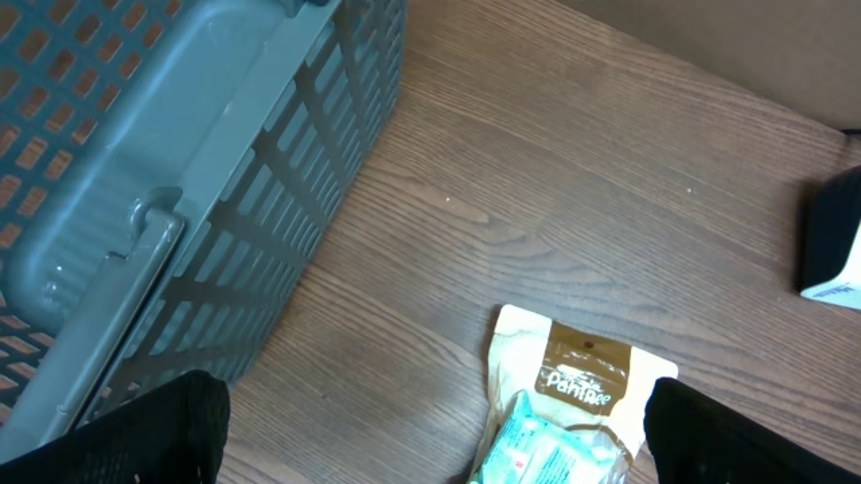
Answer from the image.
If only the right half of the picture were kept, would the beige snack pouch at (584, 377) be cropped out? no
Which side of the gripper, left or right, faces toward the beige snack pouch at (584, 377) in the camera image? right
